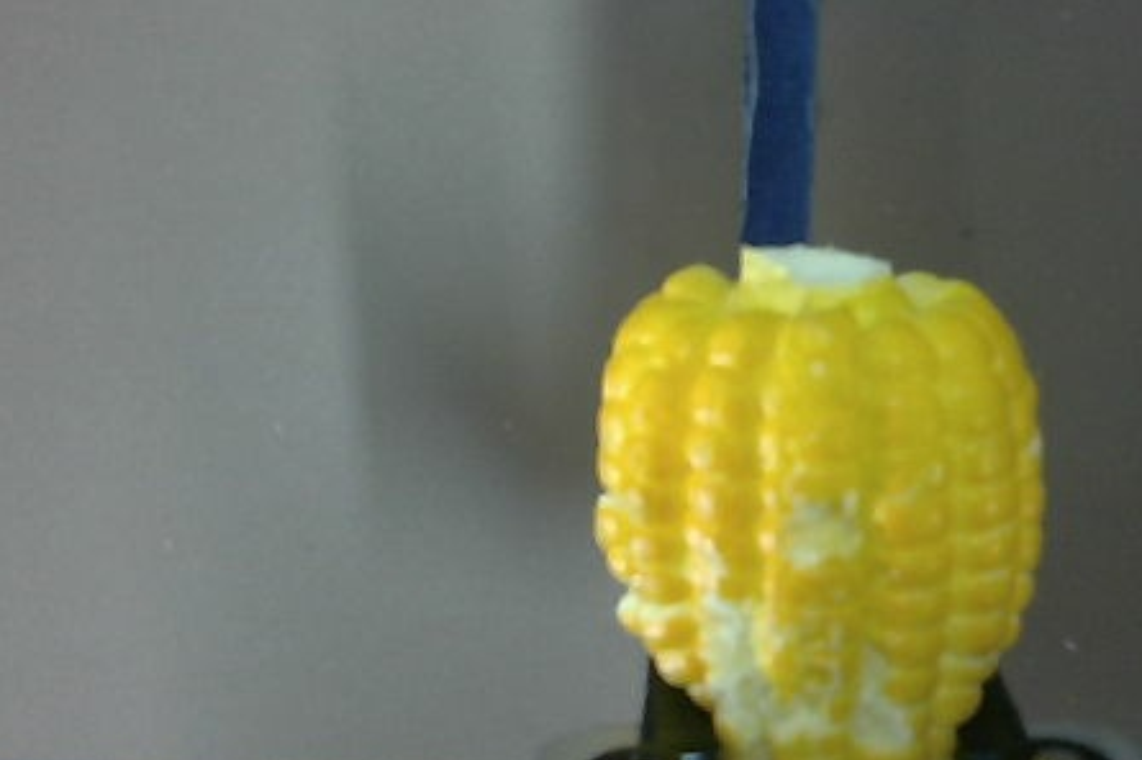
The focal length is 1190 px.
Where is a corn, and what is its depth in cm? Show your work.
Position in the image: (822, 445)
Endpoints: (604, 552), (1038, 552)
Size in the image = 1038 − 604 = 434 px
True size ≈ 4.4 cm
Distance = focal length × true size ÷ size in the image = 1190 × 4.4 ÷ 434 = 12.1 cm
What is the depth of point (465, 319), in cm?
17.6
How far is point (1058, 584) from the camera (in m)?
0.18
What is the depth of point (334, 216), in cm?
17.4
